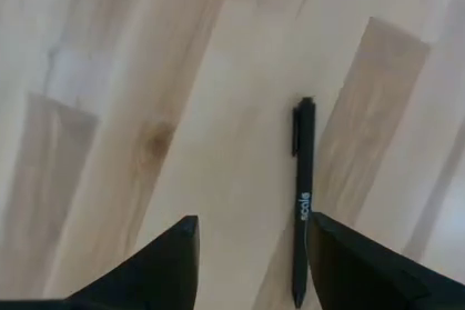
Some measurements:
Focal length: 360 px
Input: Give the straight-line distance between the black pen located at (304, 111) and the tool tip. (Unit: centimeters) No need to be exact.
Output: 13
